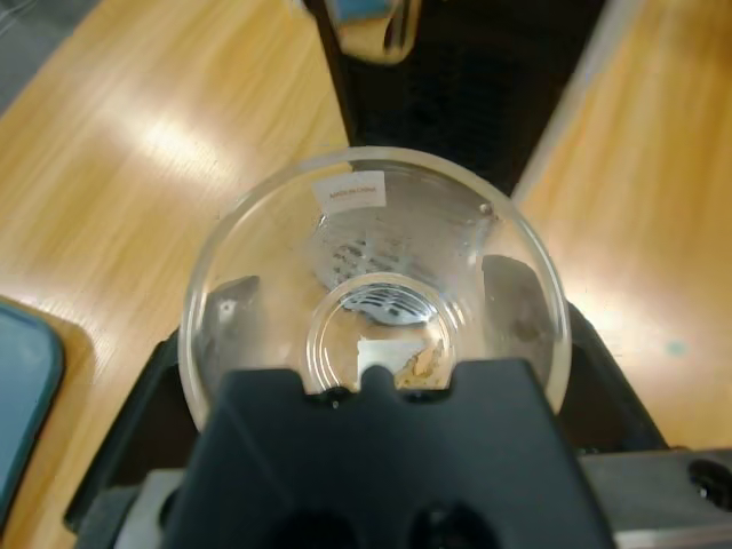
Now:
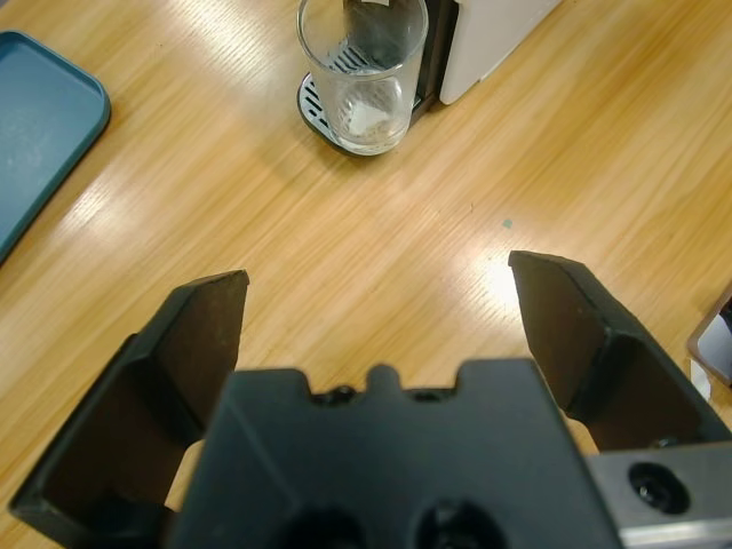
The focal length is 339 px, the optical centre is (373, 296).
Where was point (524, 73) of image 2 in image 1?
[600, 129]
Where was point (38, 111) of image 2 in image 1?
out of view
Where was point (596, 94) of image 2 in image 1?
[704, 127]
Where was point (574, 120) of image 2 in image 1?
[696, 169]
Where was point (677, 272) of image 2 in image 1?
out of view
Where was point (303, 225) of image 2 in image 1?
hidden
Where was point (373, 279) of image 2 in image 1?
hidden
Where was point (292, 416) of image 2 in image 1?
on the gripper
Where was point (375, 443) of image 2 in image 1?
on the gripper
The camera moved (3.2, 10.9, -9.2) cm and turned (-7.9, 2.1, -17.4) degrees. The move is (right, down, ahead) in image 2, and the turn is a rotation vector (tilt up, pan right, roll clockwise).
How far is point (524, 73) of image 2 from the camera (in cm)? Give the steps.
In image 1: (600, 129)
Lens distortion: small
Corrected for the turn = (600, 129) rotated by (7.9, -2.1, 17.4) degrees = (644, 152)
Disparity in x = 644 − 524 = 120 px
Pixels from centre = 644 − 373 = 271 px
Depth = (focal length × move right − pixels from centre × move ahead) / disparity = (339 × 3.2 − 271 × (-9.2)) / 120 = (1084.8 − (-2493.2)) / 120 = 3578 / 120 = 29.8 cm
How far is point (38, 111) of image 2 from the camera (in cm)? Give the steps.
In image 1: out of view, so can't triangulate
Depth ≈ 29.5 cm
